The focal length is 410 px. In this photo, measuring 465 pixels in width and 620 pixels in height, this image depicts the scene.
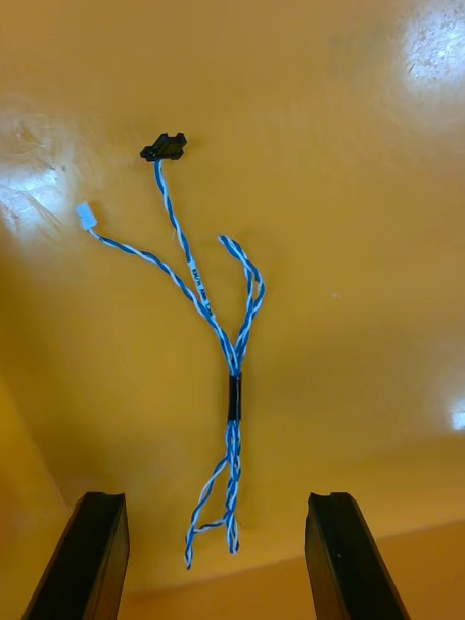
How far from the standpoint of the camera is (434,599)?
0.165 metres

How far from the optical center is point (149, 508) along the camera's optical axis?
180 millimetres

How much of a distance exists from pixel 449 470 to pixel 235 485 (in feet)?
0.308

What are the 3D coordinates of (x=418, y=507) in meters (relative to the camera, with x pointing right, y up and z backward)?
(0.084, -0.090, -0.184)

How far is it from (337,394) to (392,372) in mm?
24

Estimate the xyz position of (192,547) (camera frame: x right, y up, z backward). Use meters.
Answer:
(-0.019, -0.112, -0.188)

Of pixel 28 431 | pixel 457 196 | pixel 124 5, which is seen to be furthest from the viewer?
pixel 28 431

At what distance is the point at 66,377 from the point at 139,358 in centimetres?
3.1

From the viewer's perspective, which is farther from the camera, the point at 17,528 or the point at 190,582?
the point at 190,582

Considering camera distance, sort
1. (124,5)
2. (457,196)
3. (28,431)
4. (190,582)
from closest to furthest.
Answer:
(124,5) < (457,196) < (28,431) < (190,582)

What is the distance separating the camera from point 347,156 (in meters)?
0.138

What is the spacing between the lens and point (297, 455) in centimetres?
17.4

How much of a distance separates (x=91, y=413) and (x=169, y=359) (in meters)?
0.041

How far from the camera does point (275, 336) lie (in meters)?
0.157

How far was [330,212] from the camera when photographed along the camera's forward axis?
14.3cm

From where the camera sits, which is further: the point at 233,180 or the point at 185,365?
the point at 185,365

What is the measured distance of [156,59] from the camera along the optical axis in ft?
0.417

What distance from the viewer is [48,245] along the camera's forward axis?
14.4 centimetres

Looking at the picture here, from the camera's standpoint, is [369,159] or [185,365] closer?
[369,159]

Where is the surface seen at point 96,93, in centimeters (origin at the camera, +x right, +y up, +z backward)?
(-4.4, 7.1, -12.9)

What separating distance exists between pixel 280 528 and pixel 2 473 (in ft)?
0.400

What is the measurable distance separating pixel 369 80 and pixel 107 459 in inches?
6.89

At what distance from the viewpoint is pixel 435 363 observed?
6.40 inches
